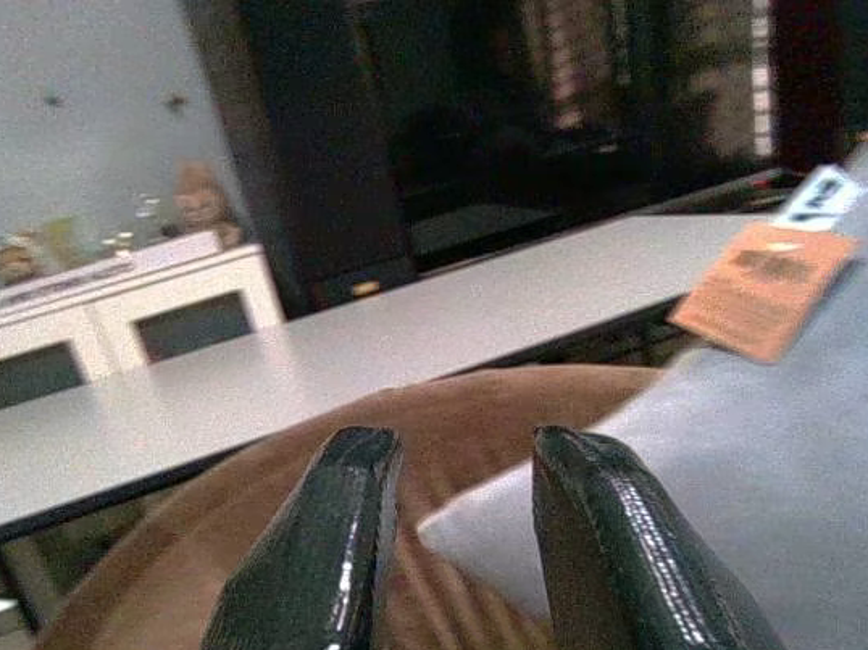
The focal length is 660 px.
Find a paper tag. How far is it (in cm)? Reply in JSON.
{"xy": [751, 305], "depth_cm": 24.1}
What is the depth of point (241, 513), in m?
0.632
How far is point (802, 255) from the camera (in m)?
0.235
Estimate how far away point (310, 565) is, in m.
0.065
